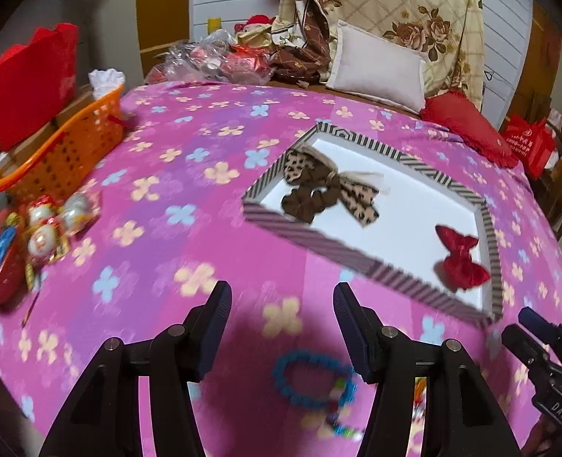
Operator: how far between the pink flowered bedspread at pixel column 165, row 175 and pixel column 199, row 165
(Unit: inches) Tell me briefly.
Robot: Just about 2.2 inches.
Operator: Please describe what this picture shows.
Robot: A robot or hand-held gripper is positioned over a bright pink and purple floral cloth, on which lie a white tray holding a brown patterned bow and a dark red fabric item, a blue cord-like loop, and other household items around the edges.
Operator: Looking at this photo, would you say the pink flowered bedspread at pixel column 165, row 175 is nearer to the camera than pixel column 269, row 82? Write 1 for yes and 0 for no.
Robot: 1
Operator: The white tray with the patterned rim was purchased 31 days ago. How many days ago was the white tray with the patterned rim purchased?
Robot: The tray was purchased 31 days ago.
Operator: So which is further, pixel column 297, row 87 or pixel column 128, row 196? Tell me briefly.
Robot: That's pixel column 297, row 87.
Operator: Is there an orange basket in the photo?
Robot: Yes, there is.
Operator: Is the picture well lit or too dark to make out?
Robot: It is well lit.
